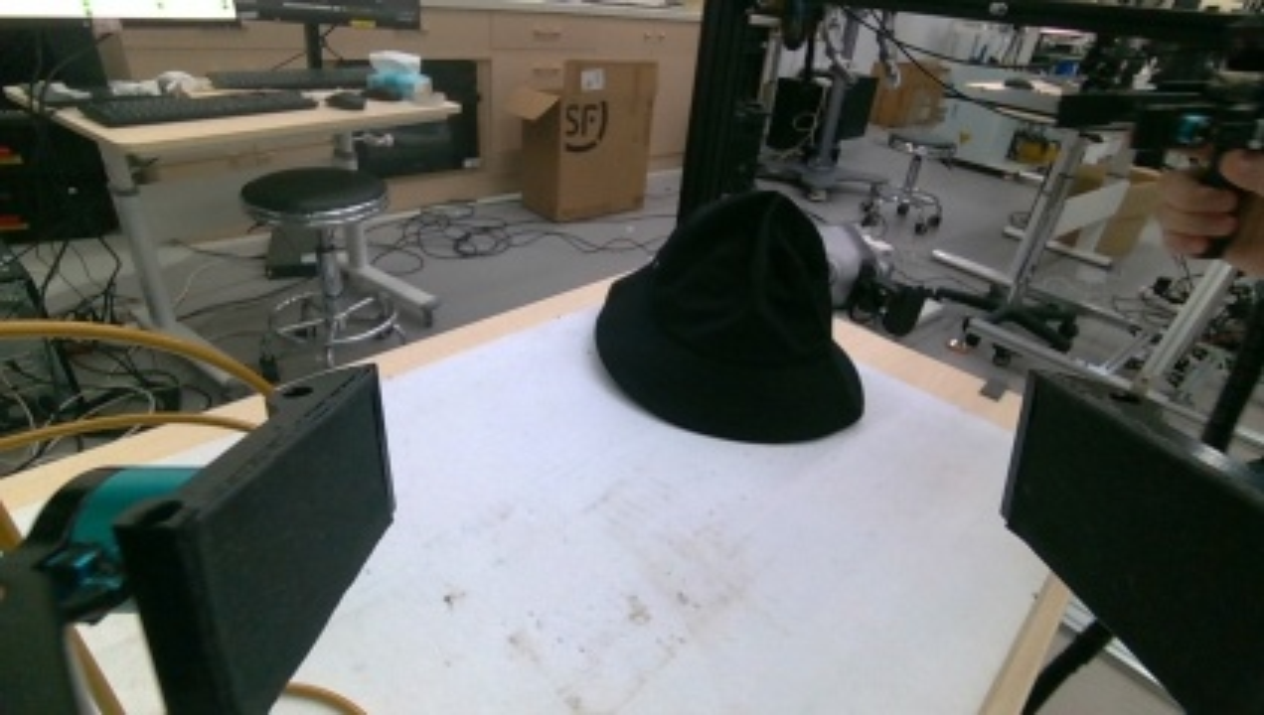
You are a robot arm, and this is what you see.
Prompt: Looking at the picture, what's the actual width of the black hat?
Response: Approx. 8.7 inches.

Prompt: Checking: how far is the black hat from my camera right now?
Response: Approx. 22.6 inches.

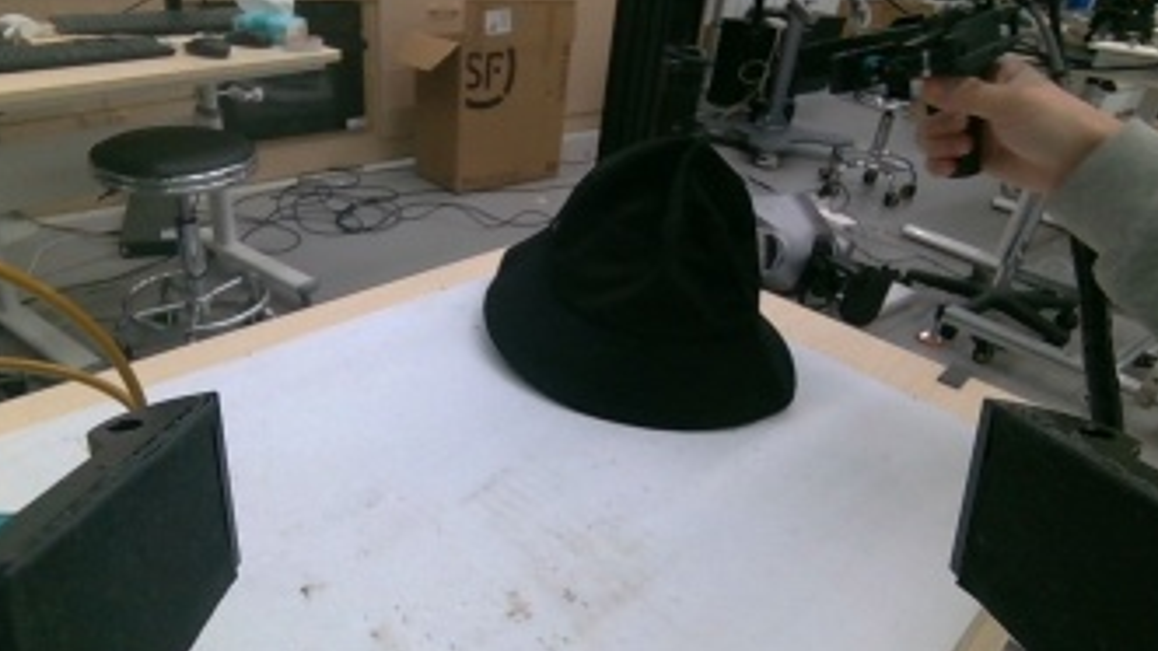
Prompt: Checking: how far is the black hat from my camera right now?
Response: Approx. 23.0 inches.

